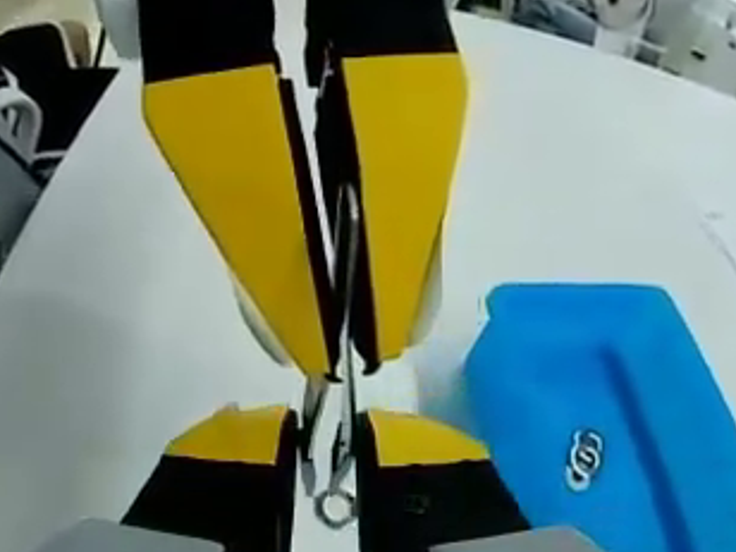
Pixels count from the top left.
From where the picture was taken, pixel column 13, row 424 is about one hundred seventy-four millimetres away.
Between pixel column 3, row 15 and the blue container seen at column 615, row 426, the lens is nearest to the blue container seen at column 615, row 426.
From the lens, the small washer seen at column 333, row 507 is about one hundred ninety-five millimetres away.
The nearer to the camera, of pixel column 572, row 469 and pixel column 359, row 328, is pixel column 359, row 328.
The z-distance from the camera to pixel column 507, row 402 is two hundred eleven millimetres.
The camera sees pixel column 115, row 170 at a depth of two hundred ninety-seven millimetres.
Pixel column 457, row 118 appears at a camera distance of seventy-five millimetres.
